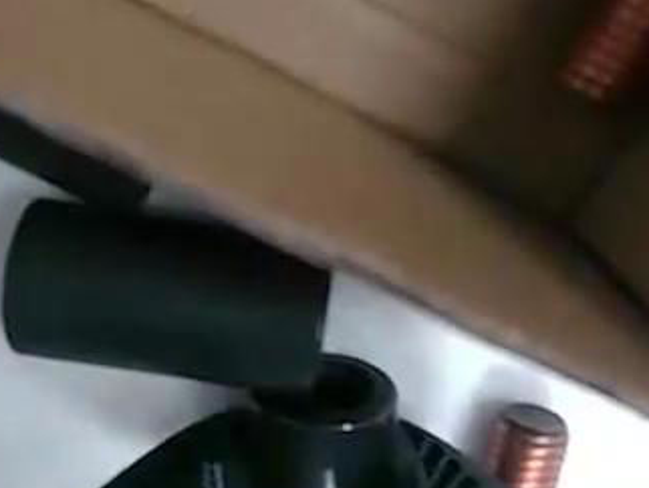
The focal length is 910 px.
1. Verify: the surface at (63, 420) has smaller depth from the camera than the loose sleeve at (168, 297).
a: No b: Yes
a: No
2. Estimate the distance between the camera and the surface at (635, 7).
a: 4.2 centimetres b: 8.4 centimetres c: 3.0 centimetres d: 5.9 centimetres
b: 8.4 centimetres
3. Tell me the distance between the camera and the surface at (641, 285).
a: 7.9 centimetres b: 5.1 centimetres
a: 7.9 centimetres
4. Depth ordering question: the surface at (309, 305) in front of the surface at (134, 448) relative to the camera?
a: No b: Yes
b: Yes
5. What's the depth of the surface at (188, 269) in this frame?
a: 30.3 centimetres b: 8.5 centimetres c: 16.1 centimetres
b: 8.5 centimetres
